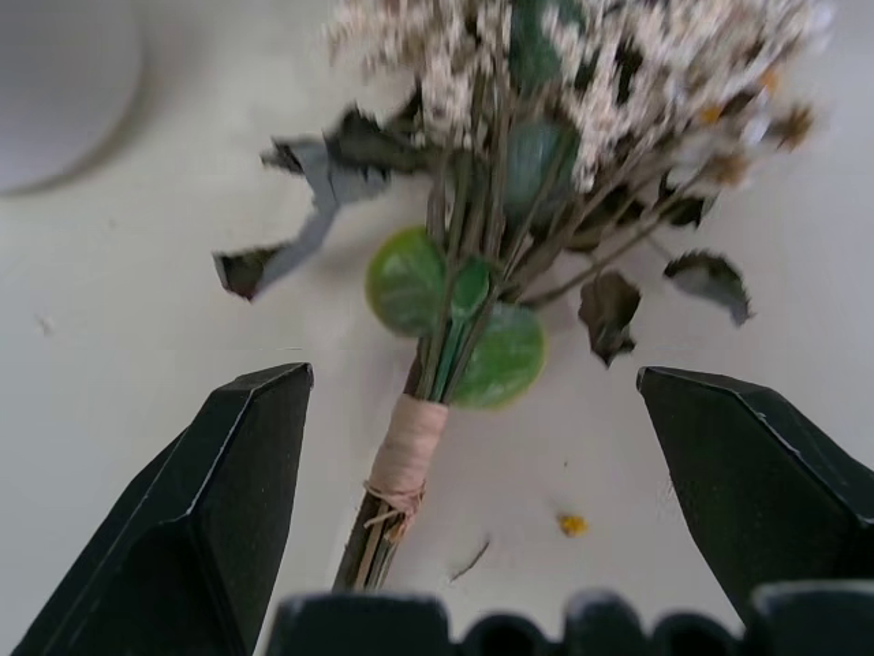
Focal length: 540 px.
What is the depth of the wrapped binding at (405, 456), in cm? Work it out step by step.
Actual size ≈ 3.0 cm
Edge pixels: (385, 519), (423, 401)
Size in the image = sqrt((423 - 385)^2 + (519 - 401)^2) = 124 px
Distance = focal length * actual size / size in the image = 540 * 3.0 / 124 = 13.1 cm
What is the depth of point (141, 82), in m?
0.175
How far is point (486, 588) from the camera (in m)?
0.147
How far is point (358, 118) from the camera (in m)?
0.136
